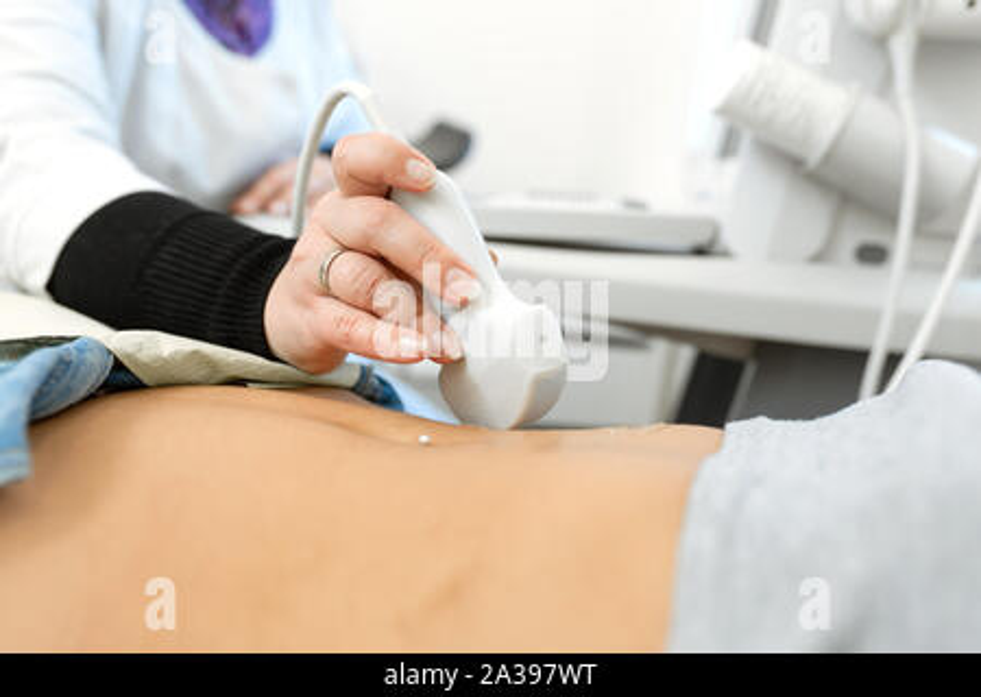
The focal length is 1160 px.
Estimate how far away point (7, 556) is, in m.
0.35
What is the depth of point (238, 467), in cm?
35.9
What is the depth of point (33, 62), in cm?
57.6
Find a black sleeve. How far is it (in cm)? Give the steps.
Location: (171, 271)
Edges: (59, 255), (271, 286)
Size in pixels = sqrt((271 - 59)^2 + (286 - 255)^2) = 214 px
Physical size: about 9.3 cm
Depth = focal length * physical size / size in pixels = 1160 * 9.3 / 214 = 50.4 cm
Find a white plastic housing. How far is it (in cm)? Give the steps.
Location: (491, 327)
Edges: (437, 175), (526, 423)
Size in pixels = sqrt((526 - 437)^2 + (423 - 175)^2) = 263 px
Physical size: about 9.3 cm
Depth = focal length * physical size / size in pixels = 1160 * 9.3 / 263 = 41.0 cm
